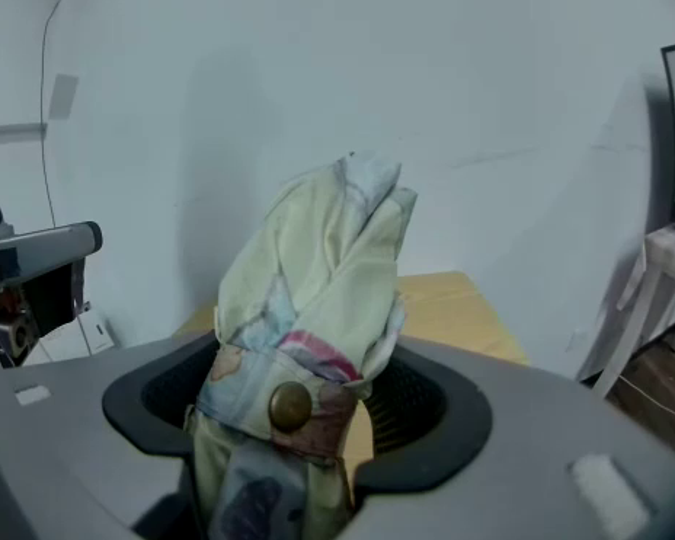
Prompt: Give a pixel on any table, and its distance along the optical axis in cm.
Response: 469,303, 38.7 cm

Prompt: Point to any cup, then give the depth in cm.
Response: Not visible.

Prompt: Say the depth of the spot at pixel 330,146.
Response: About 40.1 cm.

